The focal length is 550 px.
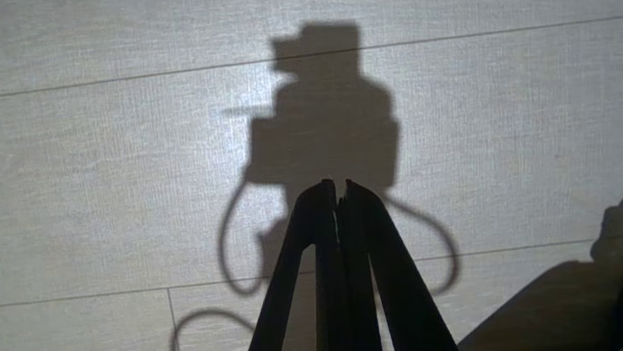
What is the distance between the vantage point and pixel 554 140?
520 mm

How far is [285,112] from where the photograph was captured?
1.676ft

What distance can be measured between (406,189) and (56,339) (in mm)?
380

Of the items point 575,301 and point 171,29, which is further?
point 575,301

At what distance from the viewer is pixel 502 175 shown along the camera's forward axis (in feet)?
1.72

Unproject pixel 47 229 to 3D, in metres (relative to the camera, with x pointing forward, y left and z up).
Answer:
(0.518, 0.255, -0.052)

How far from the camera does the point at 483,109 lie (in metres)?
0.52

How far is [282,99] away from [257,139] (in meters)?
0.04

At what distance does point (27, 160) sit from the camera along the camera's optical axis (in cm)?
50.9

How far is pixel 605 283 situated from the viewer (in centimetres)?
53.8

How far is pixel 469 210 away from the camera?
52.6 cm

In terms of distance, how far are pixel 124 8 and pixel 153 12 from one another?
0.084ft

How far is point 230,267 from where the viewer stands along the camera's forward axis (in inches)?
20.74

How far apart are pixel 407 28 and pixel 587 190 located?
0.744ft

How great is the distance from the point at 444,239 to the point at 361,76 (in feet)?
0.57

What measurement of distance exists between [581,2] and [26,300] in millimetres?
589

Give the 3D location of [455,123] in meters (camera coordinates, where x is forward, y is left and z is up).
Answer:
(0.516, -0.132, 0.046)

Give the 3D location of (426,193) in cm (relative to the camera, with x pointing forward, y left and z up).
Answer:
(52.3, -10.7, -1.8)

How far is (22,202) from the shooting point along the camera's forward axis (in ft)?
1.69

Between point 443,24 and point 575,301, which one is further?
point 575,301
